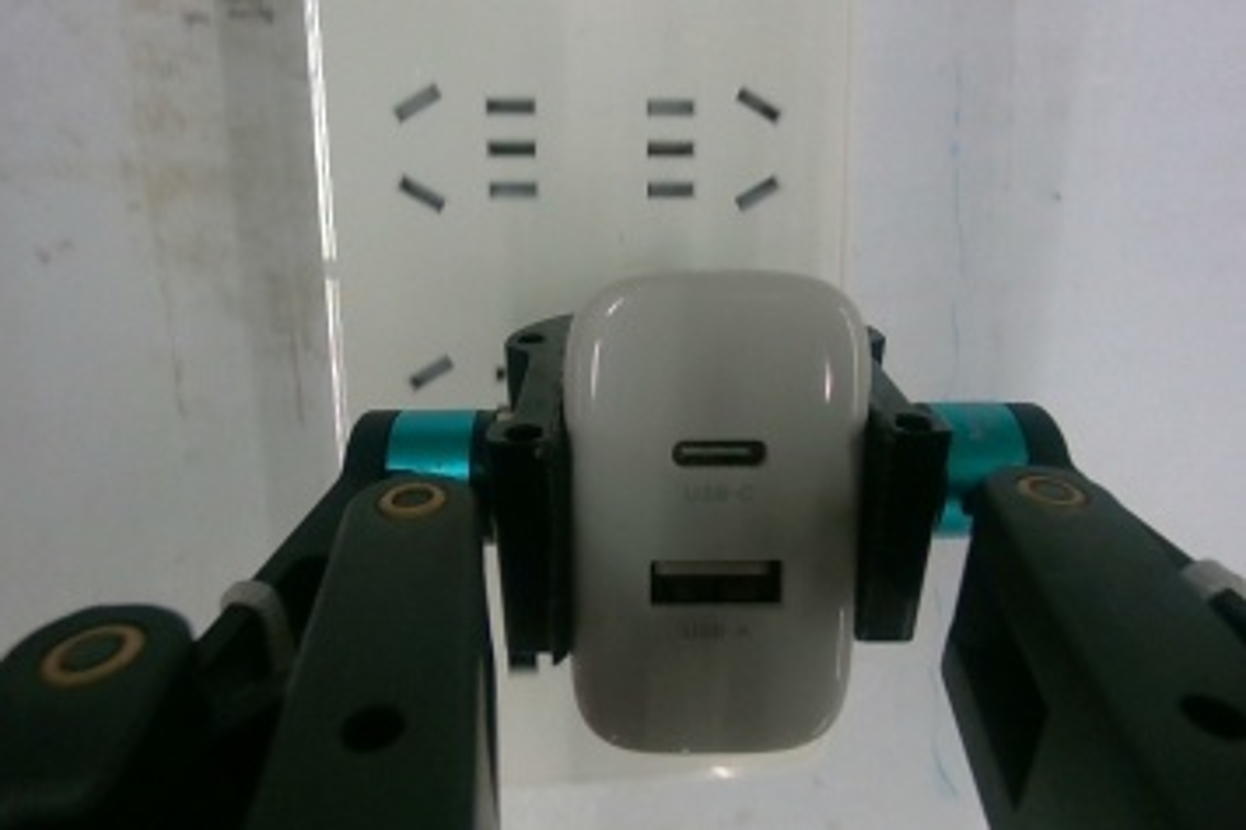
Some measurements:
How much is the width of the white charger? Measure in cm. 3.4 cm
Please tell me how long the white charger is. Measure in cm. 6.1 cm
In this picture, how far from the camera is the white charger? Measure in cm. 8.9 cm
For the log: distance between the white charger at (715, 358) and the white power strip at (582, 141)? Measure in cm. 4.9 cm
